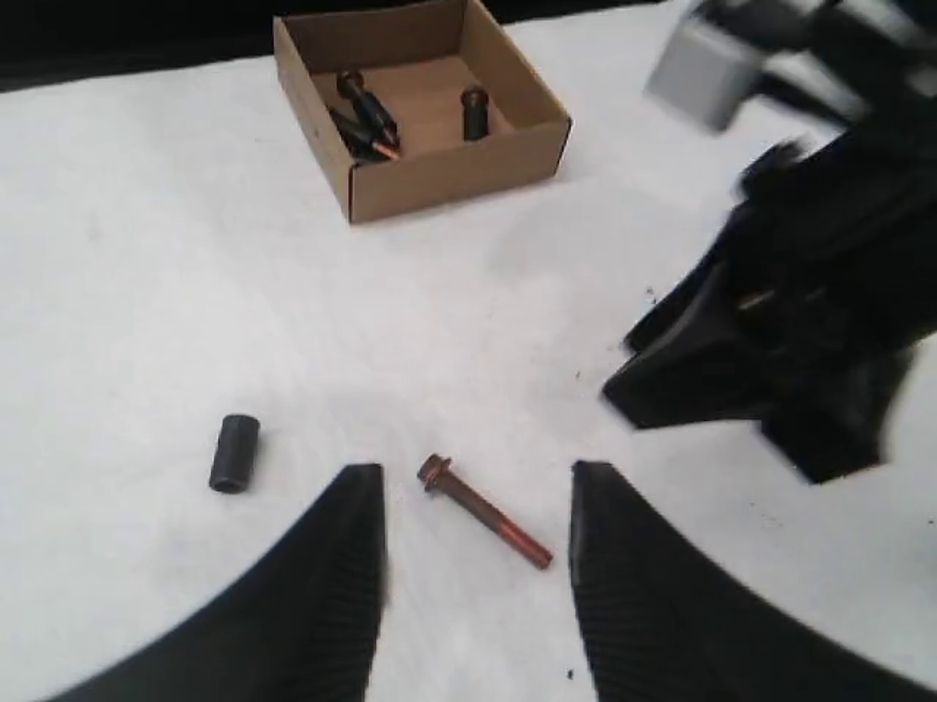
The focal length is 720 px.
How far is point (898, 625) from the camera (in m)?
0.34
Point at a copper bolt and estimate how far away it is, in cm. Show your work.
Position in the image: (434, 474)
Endpoints: (423, 464), (550, 553)
Size in pixels = sqrt((550 - 423)**2 + (553 - 464)**2) = 155 px
True size ~ 7.2 cm
Depth = focal length * true size / size in pixels = 720 * 7.2 / 155 = 33.4 cm
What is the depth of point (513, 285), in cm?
43.7
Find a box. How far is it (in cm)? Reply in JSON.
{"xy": [420, 51], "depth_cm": 54.9}
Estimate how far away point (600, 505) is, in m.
0.10
